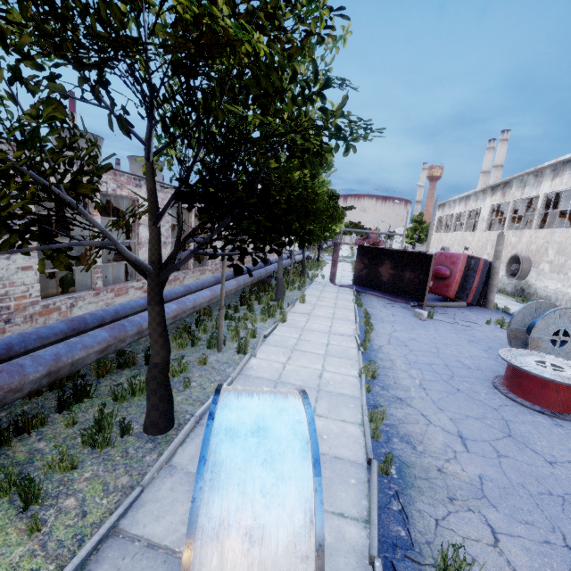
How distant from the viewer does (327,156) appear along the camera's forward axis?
4.59 metres

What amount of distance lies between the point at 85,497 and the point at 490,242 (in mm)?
33850

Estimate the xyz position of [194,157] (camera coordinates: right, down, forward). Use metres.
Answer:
(-1.23, -1.73, 3.87)

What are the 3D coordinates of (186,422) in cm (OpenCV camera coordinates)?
(-183, 251, 524)

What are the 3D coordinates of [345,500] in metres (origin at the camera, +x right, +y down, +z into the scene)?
(0.84, 3.01, 3.99)

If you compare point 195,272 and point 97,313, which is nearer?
point 97,313

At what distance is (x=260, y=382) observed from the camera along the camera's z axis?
685 cm

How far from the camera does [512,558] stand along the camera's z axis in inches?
136

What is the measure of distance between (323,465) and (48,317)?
8.10 metres

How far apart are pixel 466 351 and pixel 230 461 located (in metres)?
10.7

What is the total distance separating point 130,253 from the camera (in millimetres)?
4180

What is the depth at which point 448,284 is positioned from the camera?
1755cm

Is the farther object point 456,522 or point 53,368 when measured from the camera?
point 53,368

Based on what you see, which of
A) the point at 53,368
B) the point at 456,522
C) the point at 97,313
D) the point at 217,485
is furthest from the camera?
the point at 97,313

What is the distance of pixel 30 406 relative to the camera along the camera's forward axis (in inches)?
208

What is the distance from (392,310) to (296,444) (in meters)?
14.1

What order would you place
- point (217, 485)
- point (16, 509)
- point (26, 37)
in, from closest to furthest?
point (217, 485) < point (26, 37) < point (16, 509)

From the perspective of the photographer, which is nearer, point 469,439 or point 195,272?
point 469,439

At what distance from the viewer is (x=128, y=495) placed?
3.77 metres

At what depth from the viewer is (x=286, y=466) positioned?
6.94 feet

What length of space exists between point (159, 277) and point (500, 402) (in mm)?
8185

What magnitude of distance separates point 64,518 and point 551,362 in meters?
10.5

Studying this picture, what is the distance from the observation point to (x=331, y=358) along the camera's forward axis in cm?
855
